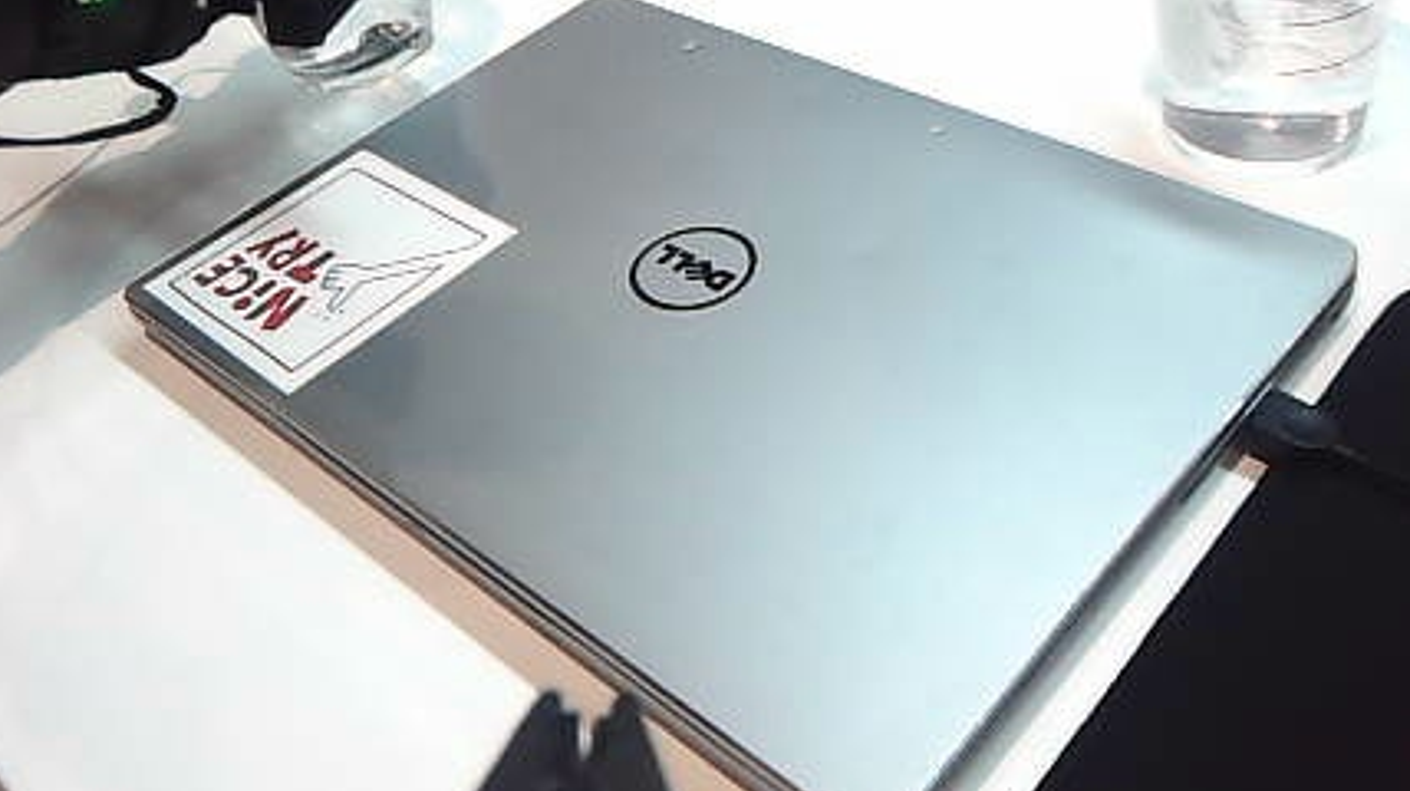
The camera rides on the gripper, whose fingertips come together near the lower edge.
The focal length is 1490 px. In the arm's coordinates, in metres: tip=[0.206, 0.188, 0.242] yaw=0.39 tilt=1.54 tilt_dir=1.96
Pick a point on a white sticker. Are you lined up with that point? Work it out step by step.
White sticker: at (321, 278)
Going straight down, the gripper lands: below the image
Error right in the image ≈ -0.157 m
Error up in the image ≈ 0.329 m
Image right, in the arm's axes = (cos(yaw), sin(yaw)) = (cos(0.39), sin(0.39)) = (0.925, 0.380)
Image up, in the arm's axes = (-sin(yaw), cos(yaw)) = (-0.380, 0.925)
Move = error right × image right + error up × image up = -0.157 × (0.925, 0.380) + 0.329 × (-0.380, 0.925) = (-0.270, 0.245) m
Target = tip + move = (0.206, 0.188) + (-0.270, 0.245) = (-0.064, 0.433) m
Distance to move = √((-0.270)² + 0.245²) = 0.365 m
Lined up (within 0.02 m)? 0.365 ≥ 0.02, so no
